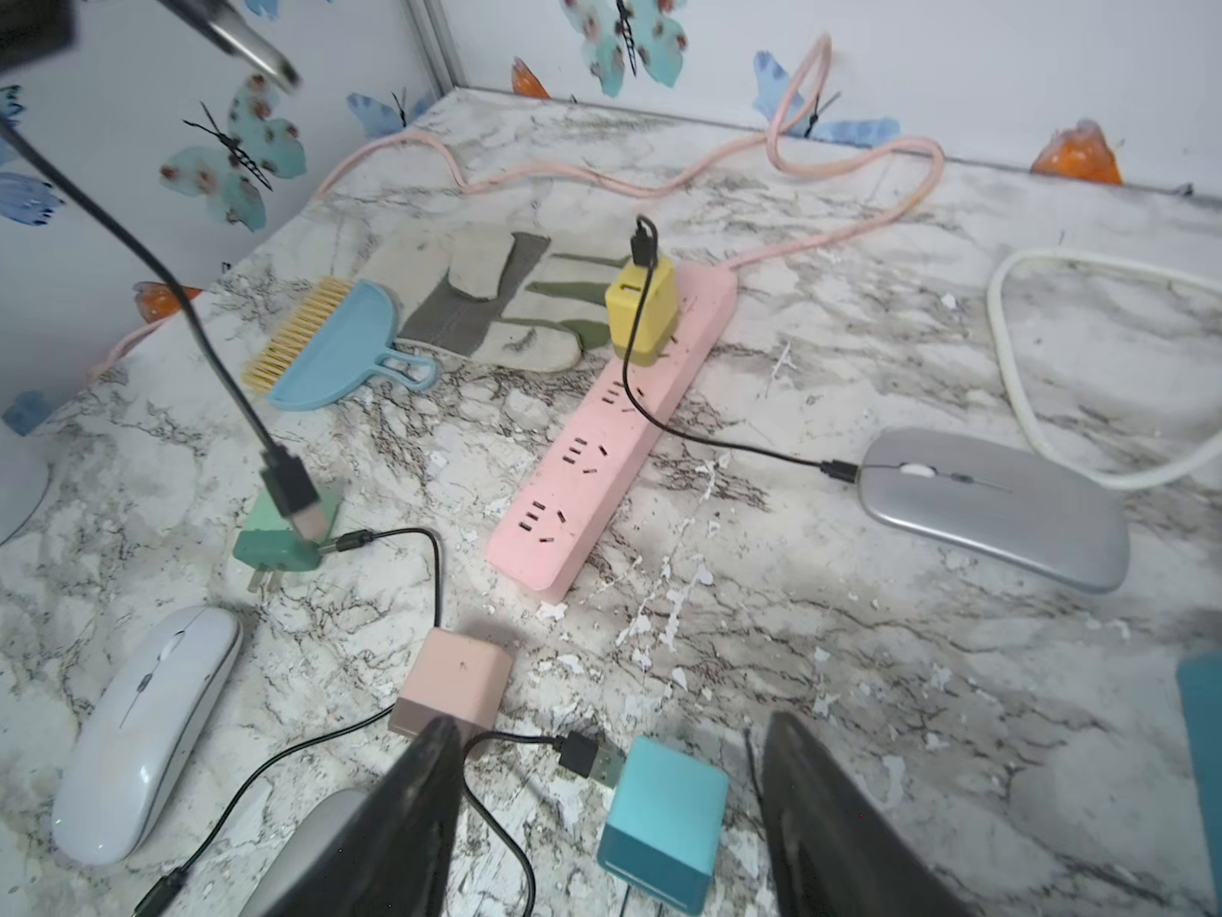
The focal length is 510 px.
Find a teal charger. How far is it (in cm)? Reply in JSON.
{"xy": [660, 827], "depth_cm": 19.3}
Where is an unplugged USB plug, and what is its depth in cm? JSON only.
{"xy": [591, 758], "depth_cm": 22.4}
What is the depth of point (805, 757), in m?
0.083
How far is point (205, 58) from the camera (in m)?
0.486
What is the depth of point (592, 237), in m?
0.424
